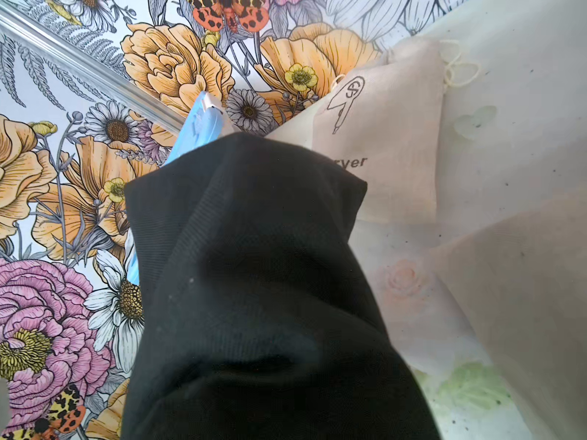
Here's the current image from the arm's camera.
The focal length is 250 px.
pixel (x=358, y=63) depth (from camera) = 45.4 centimeters
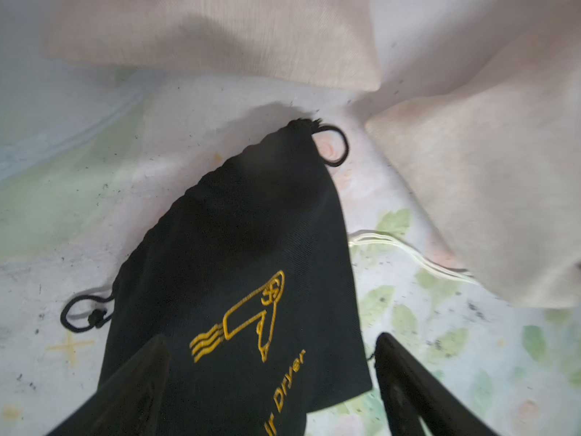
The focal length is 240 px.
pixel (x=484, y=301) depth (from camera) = 27.3 centimeters
